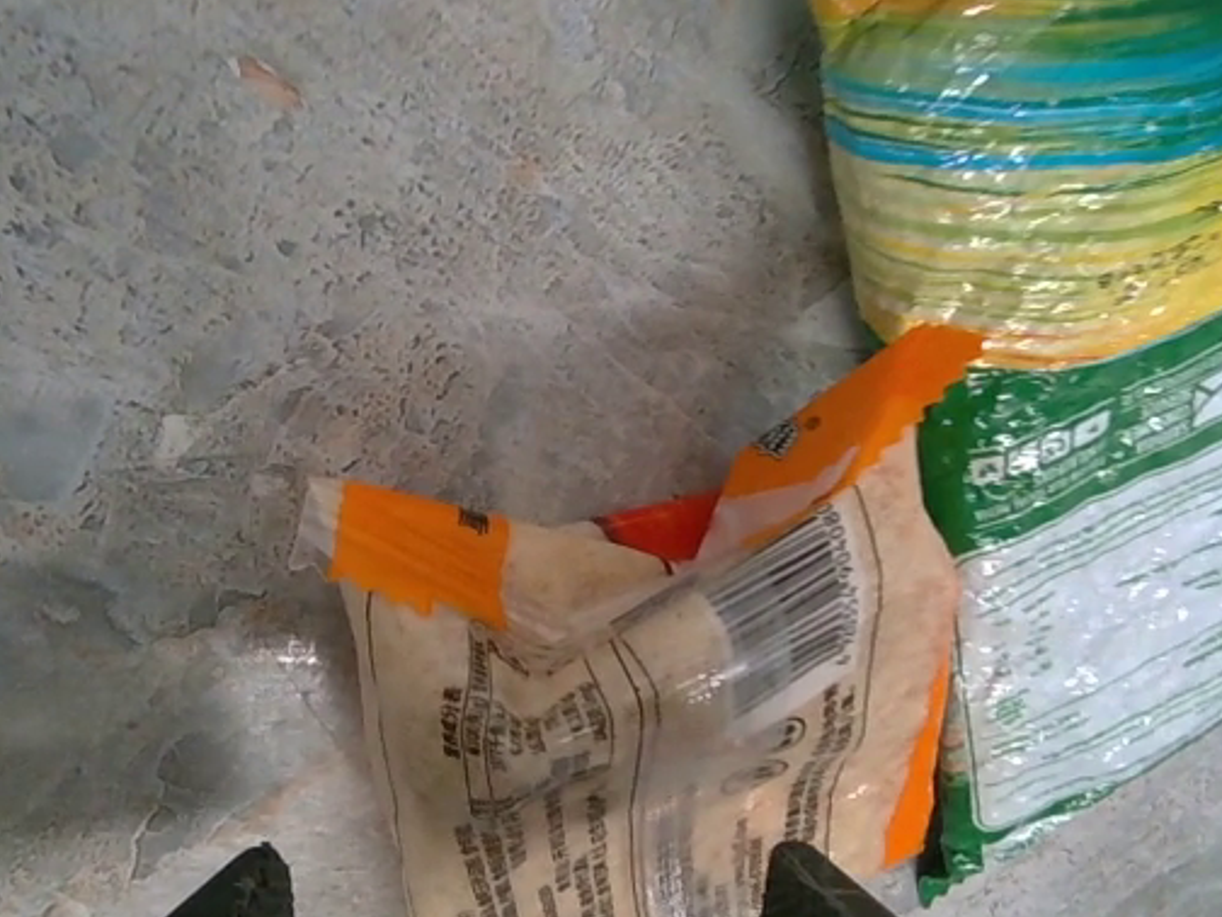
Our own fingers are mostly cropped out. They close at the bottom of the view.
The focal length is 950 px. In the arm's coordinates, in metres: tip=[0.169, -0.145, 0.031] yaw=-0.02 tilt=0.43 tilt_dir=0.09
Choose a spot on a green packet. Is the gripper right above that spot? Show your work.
Green packet: pixel (1111, 496)
Going straight down, the gripper lands at: (505, 861)
Gap right in the picture ≈ 0.080 m
Gap up in the picture ≈ 0.029 m
Picture right, in the arm's axes = (cos(yaw), sin(yaw)) = (cos(-0.02), sin(-0.02)) = (1.000, -0.020)
Picture up, in the arm's axes = (-sin(yaw), cos(yaw)) = (0.020, 1.000)
Move = gap right × picture right + gap up × picture up = 0.080 × (1.000, -0.020) + 0.029 × (0.020, 1.000) = (0.081, 0.027) m
Target = tip + move = (0.169, -0.145) + (0.081, 0.027) = (0.250, -0.118) m
Length of the move = √(0.081² + 0.027²) = 0.085 m
Lined up (within 0.02 m)? 0.085 ≥ 0.02, so no
